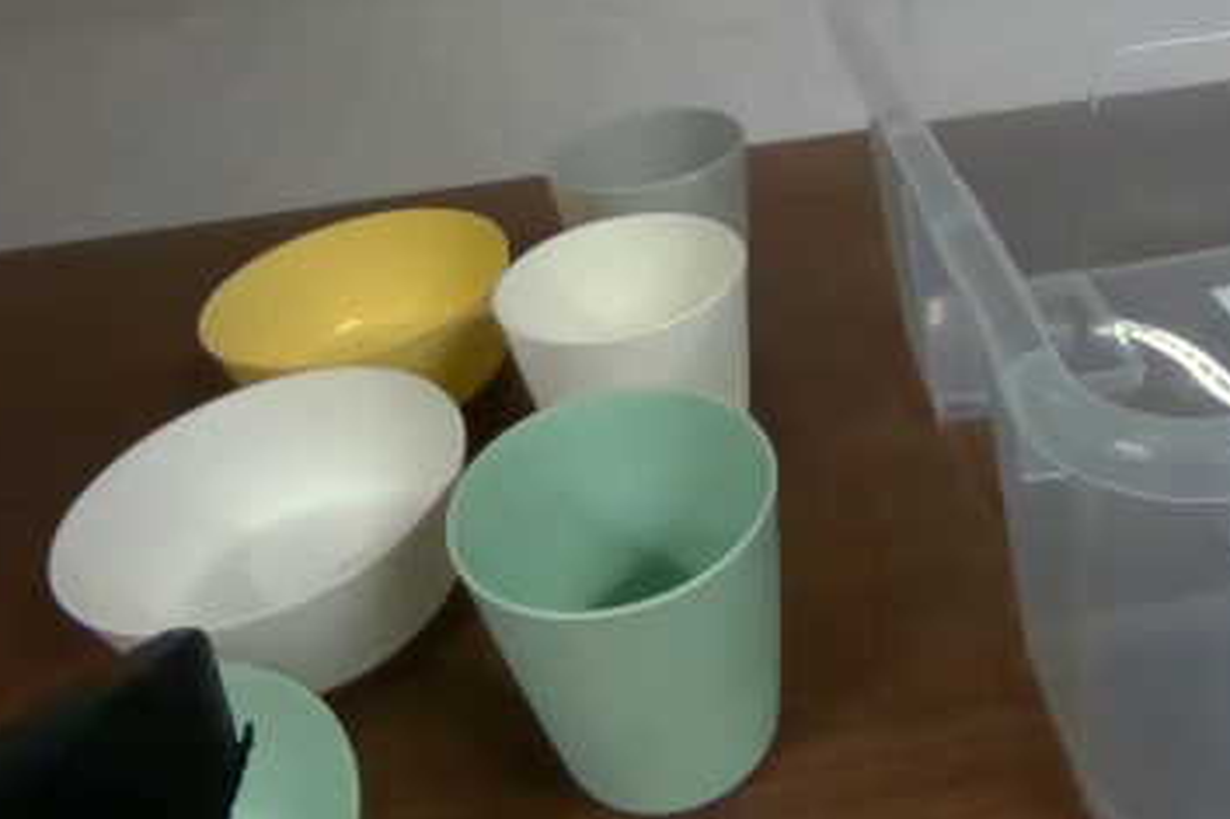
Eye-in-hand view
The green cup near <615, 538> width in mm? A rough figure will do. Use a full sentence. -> A grasp on the green cup near <615, 538> requires a jaw opening of about 63 millimetres.
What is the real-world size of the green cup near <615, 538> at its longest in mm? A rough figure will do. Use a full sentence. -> Based on the photo, the length of the green cup near <615, 538> is estimated at 98 millimetres.
